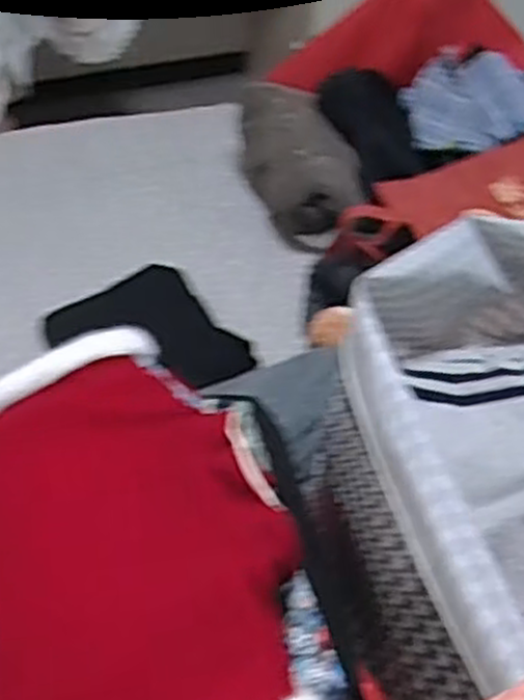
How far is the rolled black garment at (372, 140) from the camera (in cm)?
163.5
